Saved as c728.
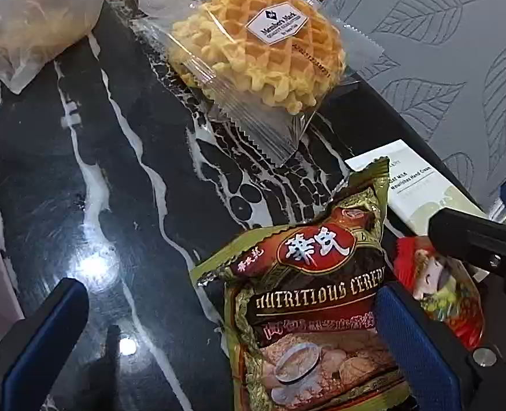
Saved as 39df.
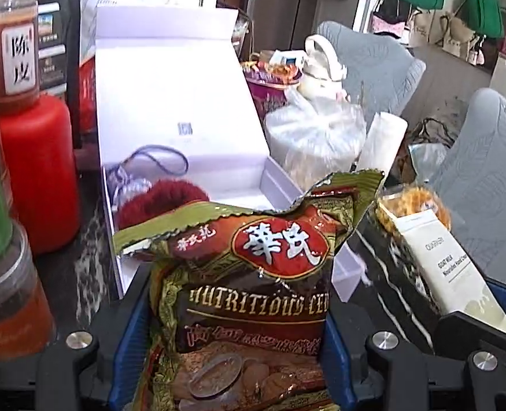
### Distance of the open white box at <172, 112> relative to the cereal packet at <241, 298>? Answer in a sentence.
distance from the cereal packet at <241, 298> to the open white box at <172, 112> is roughly 0.400 meters

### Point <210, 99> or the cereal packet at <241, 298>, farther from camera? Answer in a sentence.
In terms of distance to the camera, between point <210, 99> and the cereal packet at <241, 298> the larger belongs to point <210, 99>.

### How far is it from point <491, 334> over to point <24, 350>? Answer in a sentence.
The Euclidean distance from point <491, 334> to point <24, 350> measures 0.299 meters.

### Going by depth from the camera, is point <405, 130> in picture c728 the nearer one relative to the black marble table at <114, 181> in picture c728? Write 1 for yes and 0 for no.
0

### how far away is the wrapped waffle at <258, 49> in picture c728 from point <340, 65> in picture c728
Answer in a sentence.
The vector from point <340, 65> in picture c728 to the wrapped waffle at <258, 49> in picture c728 has a length of 0.052 meters.

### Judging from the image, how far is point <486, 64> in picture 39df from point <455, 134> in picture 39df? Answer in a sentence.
distance from point <486, 64> in picture 39df to point <455, 134> in picture 39df is roughly 0.894 meters

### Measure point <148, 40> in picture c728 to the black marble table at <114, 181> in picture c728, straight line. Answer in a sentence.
The distance separating point <148, 40> in picture c728 and the black marble table at <114, 181> in picture c728 is roughly 0.130 meters.

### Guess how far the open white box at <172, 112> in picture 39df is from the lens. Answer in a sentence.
The open white box at <172, 112> in picture 39df has a depth from the camera of 0.447 meters.

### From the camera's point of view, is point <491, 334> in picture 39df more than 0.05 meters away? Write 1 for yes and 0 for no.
1

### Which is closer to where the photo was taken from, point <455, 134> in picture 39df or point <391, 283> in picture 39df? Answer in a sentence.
Comparing point <455, 134> in picture 39df and point <391, 283> in picture 39df, the smaller distance from the camera belongs to point <391, 283> in picture 39df.

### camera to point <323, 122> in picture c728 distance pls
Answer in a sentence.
Relative to the camera, point <323, 122> in picture c728 sits at a depth of 0.218 meters.

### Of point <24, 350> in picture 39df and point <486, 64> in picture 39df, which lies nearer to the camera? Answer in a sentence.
Looking at point <24, 350> in picture 39df and point <486, 64> in picture 39df, the camera sits closer to point <24, 350> in picture 39df.

